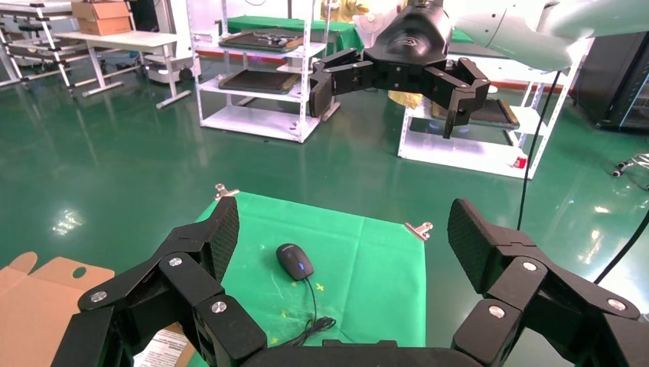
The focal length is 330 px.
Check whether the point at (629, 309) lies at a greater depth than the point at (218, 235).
No.
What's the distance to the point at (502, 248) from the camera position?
11.6 cm, roughly.
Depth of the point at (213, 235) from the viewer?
Estimated at 12.5 cm.
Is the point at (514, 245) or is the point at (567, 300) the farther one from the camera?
The point at (514, 245) is farther.
